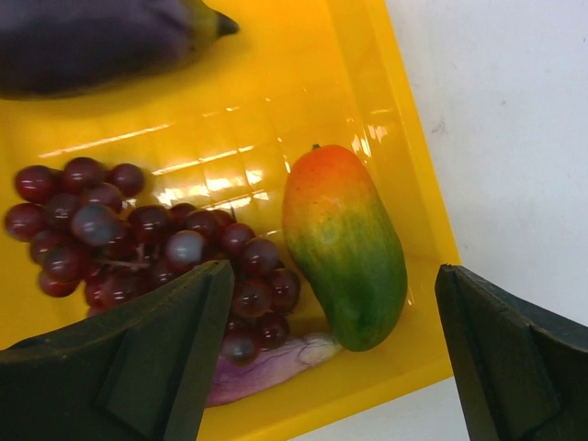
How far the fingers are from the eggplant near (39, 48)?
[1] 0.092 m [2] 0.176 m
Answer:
2
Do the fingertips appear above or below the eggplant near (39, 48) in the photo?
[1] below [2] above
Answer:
1
